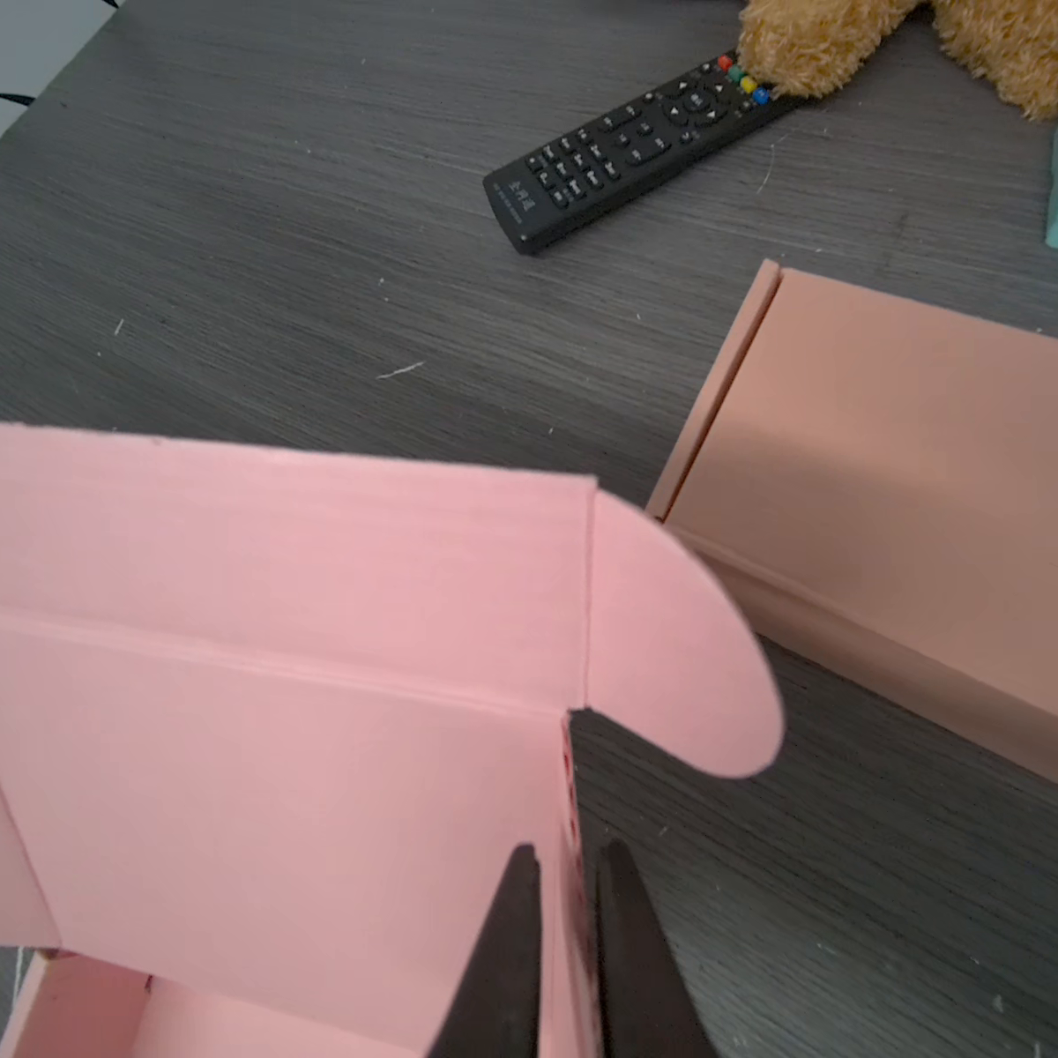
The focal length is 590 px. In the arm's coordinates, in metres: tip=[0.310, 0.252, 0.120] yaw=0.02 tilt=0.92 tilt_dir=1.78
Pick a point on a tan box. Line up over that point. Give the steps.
Tan box: at (979, 567)
Going straight down, the gripper lands at: (572, 870)
Offset right in the picture: about 0.098 m
Offset up in the picture: about 0.064 m
Picture right, in the arm's axes = (cos(yaw), sin(yaw)) = (cos(0.02), sin(0.02)) = (1.000, 0.020)
Picture up, in the arm's axes = (-sin(yaw), cos(yaw)) = (-0.020, 1.000)
Move = offset right * picture right + offset up * picture up = 0.098 * (1.000, 0.020) + 0.064 * (-0.020, 1.000) = (0.097, 0.066) m
Target = tip + move = (0.310, 0.252) + (0.097, 0.066) = (0.407, 0.318) m
Distance to move = sqrt(0.097^2 + 0.066^2) = 0.117 m
Already lined up (within 0.02 m)? 0.117 >= 0.02, so no
